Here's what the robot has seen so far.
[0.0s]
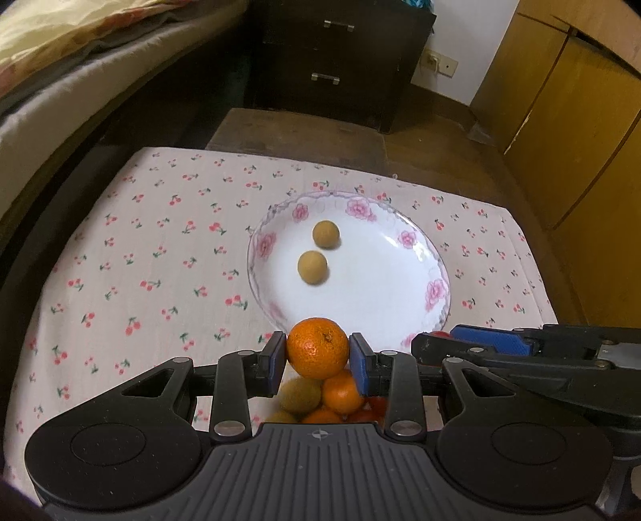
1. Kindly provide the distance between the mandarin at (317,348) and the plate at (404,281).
177 millimetres
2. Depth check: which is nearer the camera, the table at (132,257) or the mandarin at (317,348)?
the mandarin
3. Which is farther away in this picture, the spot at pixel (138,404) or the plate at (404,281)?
the plate at (404,281)
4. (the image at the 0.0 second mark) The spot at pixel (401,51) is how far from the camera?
756 millimetres
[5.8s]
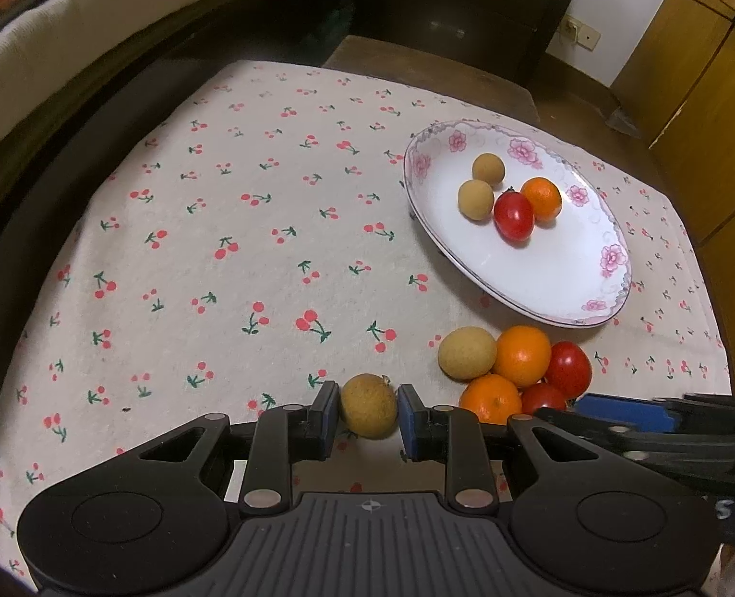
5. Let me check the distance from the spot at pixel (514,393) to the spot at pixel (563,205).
192 millimetres
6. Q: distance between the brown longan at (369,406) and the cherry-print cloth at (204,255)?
131 millimetres
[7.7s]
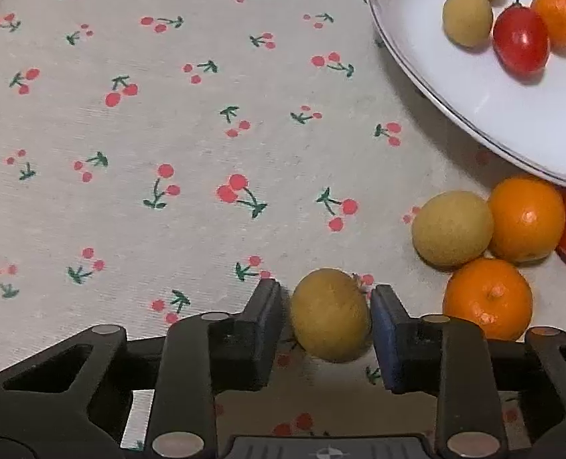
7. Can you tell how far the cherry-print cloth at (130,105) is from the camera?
201 millimetres
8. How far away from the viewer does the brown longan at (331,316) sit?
147 millimetres
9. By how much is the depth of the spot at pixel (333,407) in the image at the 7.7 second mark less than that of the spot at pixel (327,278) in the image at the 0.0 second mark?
113 millimetres
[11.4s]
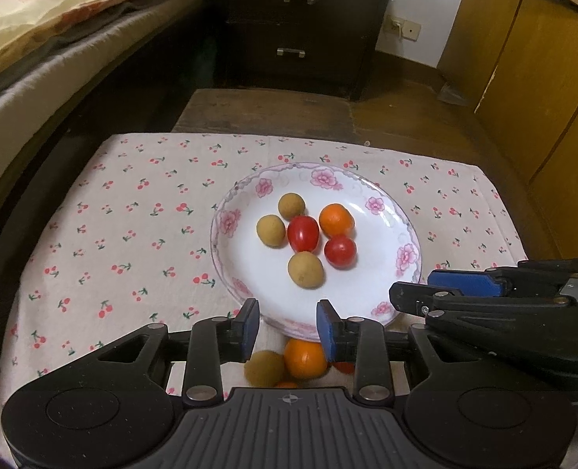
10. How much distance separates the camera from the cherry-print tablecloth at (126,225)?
273 millimetres
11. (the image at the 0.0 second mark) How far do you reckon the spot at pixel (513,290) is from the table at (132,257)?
446 millimetres
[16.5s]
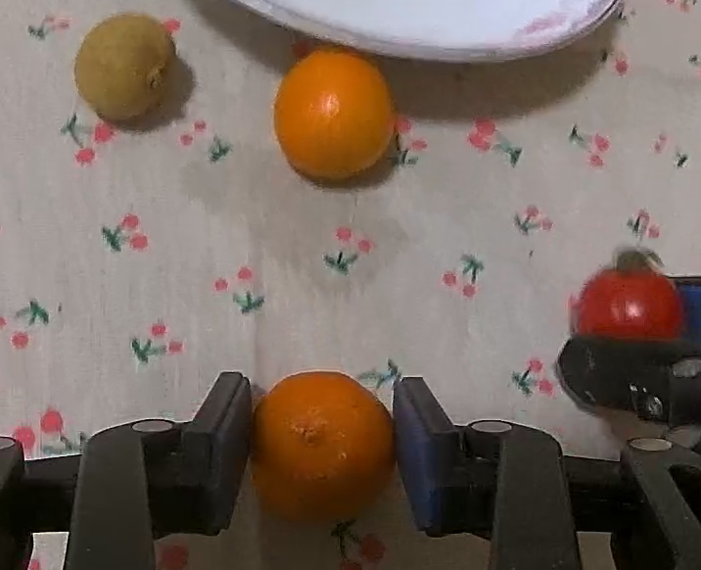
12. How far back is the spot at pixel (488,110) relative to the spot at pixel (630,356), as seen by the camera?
69 millimetres
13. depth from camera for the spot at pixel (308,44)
228 millimetres
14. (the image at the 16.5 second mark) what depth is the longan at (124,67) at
184 millimetres
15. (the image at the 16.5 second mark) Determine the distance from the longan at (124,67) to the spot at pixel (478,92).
117 millimetres
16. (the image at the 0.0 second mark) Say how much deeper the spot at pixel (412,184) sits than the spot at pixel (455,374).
318 millimetres
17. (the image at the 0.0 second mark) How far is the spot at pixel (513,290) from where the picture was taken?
334 millimetres
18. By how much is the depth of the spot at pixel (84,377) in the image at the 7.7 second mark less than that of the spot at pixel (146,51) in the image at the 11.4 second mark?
374 millimetres
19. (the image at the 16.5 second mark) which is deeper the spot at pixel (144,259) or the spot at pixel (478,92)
the spot at pixel (478,92)
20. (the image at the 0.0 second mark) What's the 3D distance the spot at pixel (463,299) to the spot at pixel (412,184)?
184 millimetres
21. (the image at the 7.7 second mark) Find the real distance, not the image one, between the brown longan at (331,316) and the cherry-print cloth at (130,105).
123 millimetres
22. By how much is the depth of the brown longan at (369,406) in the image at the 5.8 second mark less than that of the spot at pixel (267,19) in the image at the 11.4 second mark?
629 millimetres
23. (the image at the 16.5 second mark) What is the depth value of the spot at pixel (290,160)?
197 millimetres
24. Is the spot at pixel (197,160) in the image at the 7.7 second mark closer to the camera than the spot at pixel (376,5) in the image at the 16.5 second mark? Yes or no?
yes
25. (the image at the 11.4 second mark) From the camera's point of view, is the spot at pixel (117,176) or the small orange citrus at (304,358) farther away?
the spot at pixel (117,176)
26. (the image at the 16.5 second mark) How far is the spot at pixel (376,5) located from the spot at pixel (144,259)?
116 millimetres
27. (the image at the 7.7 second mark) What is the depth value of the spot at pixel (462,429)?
66 millimetres
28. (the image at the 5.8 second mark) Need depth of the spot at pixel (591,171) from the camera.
329 millimetres
